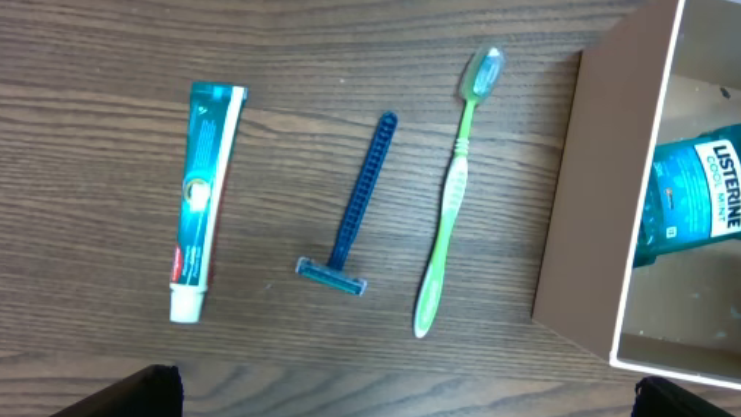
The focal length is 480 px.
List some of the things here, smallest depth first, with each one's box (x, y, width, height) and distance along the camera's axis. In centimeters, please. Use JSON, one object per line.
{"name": "toothpaste tube", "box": [170, 82, 77, 241], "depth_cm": 28.5}
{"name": "green toothbrush", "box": [414, 47, 92, 291], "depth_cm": 29.1}

